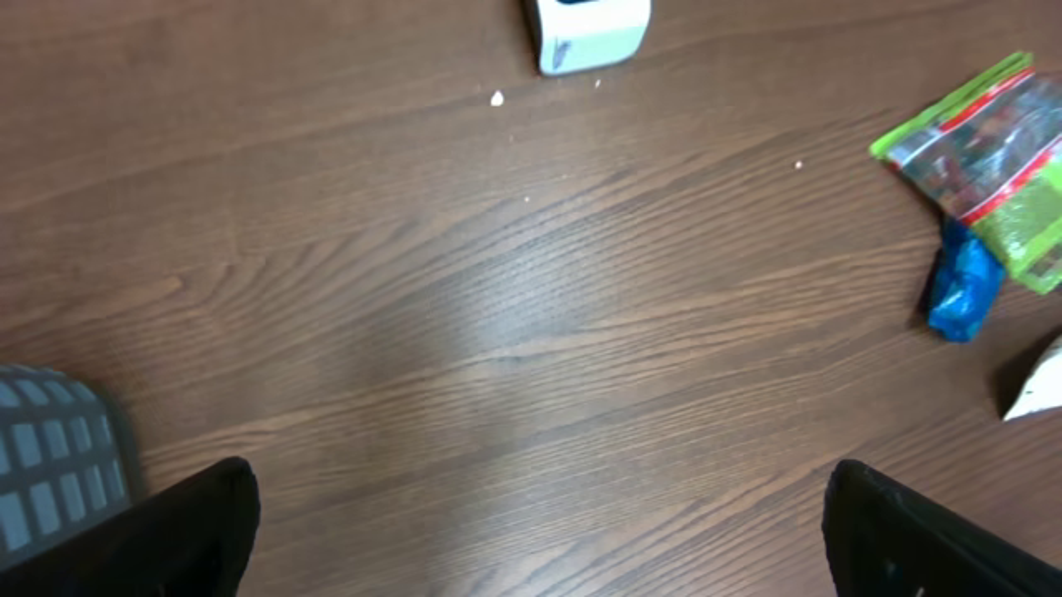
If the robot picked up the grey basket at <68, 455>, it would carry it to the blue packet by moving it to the right in the frame.
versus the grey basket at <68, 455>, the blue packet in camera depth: farther
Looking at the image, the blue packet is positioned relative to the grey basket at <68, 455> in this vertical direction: up.
